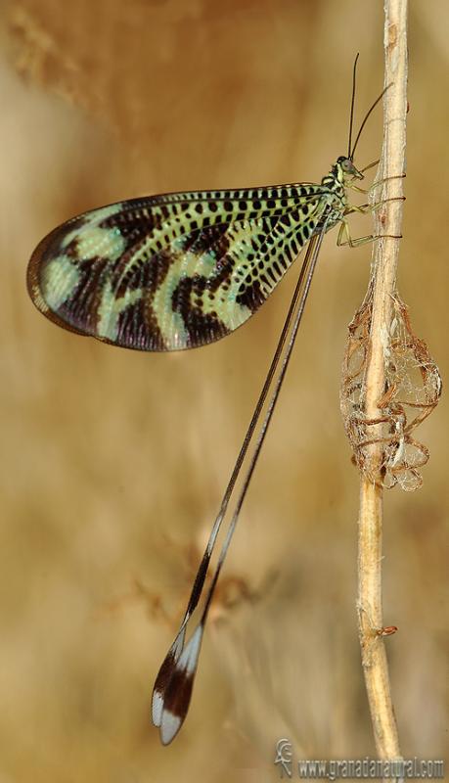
Query: Let me know the length of the insect. Round it.
Result: I make the insect about 7 cm.
Query: how long is the dried plant debris
Round it.
Result: I'd put the dried plant debris at 2 cm.
Query: Estimate depth: the dried plant debris. Round it.
Result: Its depth is about 10 cm.
Query: Estimate the dried plant debris's real width, not how big it looks in the image. Round it.
Result: 1 cm, roughly.
Query: Depth reading at the insect? Round it.
Result: I'd say 11 cm.
